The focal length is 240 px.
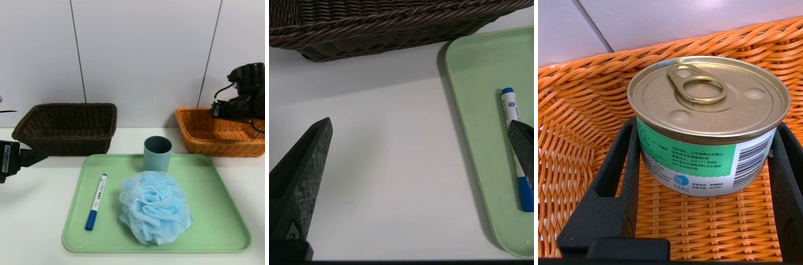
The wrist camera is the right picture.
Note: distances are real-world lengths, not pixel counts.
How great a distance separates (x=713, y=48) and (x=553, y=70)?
0.354 ft

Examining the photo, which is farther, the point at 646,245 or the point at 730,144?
the point at 730,144

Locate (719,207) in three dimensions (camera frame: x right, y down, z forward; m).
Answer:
(0.041, 0.062, 0.196)

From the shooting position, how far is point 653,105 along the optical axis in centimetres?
9.7

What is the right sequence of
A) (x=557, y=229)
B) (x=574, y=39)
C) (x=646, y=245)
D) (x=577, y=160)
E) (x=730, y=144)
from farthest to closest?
(x=577, y=160)
(x=557, y=229)
(x=574, y=39)
(x=730, y=144)
(x=646, y=245)

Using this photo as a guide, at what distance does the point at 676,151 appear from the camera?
0.091 m

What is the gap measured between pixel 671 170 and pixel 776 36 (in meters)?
0.106

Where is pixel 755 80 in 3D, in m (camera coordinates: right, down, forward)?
(0.040, -0.024, 0.110)

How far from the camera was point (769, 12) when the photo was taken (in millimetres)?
145

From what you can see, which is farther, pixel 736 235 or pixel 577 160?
pixel 577 160

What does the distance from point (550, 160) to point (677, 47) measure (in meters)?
0.127

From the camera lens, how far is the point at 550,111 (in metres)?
0.180

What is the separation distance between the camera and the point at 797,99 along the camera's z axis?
0.189 m

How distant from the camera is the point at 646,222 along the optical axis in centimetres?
20.3

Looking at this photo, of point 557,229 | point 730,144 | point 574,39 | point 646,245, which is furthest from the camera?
point 557,229

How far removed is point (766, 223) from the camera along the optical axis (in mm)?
187

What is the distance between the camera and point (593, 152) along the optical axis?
0.226 m

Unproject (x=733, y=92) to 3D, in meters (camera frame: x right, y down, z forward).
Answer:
(0.028, -0.018, 0.103)

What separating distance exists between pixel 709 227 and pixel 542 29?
181 millimetres

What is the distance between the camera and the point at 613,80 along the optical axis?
0.554 ft

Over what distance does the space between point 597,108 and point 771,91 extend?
0.448 ft

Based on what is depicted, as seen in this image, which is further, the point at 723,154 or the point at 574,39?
the point at 574,39
